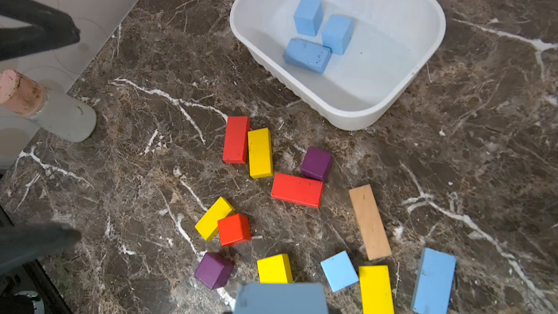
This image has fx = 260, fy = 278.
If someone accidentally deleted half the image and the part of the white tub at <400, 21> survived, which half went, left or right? left
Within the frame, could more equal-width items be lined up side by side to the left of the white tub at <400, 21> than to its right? yes
